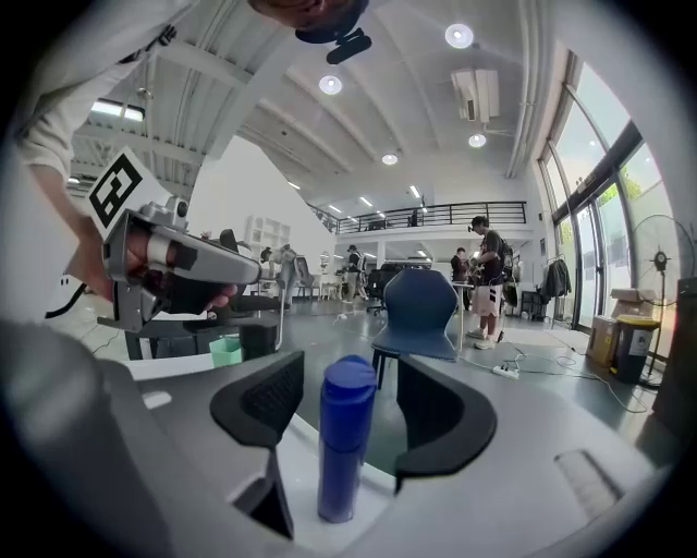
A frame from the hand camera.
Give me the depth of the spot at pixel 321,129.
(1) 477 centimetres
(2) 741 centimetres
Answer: (1)
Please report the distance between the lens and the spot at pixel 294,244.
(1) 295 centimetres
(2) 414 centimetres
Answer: (2)
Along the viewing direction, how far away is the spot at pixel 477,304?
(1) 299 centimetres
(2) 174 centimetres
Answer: (2)
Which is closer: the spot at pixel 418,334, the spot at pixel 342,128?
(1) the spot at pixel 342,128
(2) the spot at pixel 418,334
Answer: (2)
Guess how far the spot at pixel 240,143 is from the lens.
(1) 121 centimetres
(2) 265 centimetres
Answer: (2)
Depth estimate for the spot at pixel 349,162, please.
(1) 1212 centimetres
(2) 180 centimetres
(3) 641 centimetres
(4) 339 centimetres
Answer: (3)
